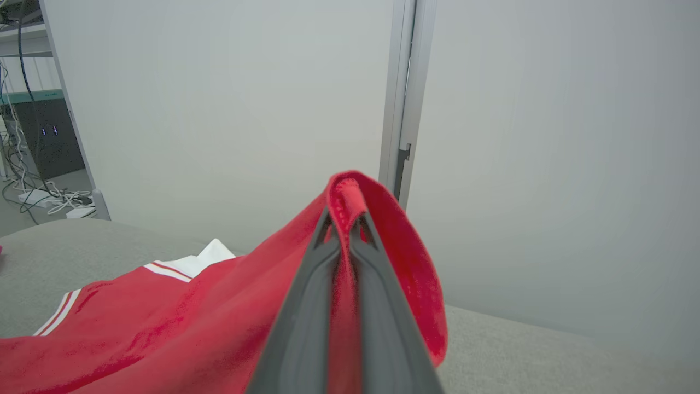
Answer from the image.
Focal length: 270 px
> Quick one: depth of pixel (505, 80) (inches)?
17.0in
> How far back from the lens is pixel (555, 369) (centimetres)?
25.8cm
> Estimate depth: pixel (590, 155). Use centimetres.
43.2cm
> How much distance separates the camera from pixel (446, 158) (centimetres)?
50.9cm
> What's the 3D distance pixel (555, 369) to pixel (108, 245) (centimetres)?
61.4cm
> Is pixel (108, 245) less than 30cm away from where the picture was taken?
no
